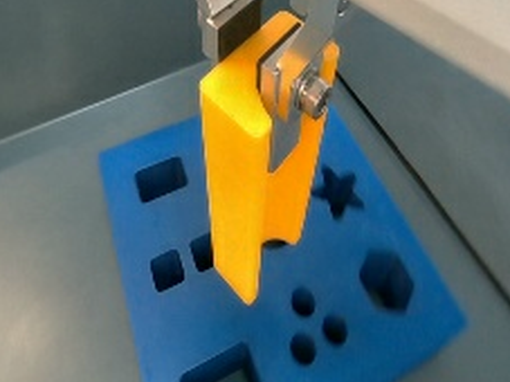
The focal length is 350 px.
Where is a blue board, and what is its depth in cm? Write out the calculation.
Location: (340, 315)
Endpoints: (131, 320), (425, 255)
Span in the image = √((425 − 131)² + (320 − 255)²) = 301 px
Actual span ≈ 23.3 cm
Distance = focal length × actual span ÷ span in the image = 350 × 23.3 ÷ 301 = 27.1 cm
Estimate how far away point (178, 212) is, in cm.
29.4
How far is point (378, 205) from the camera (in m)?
0.30
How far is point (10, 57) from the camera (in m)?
0.36
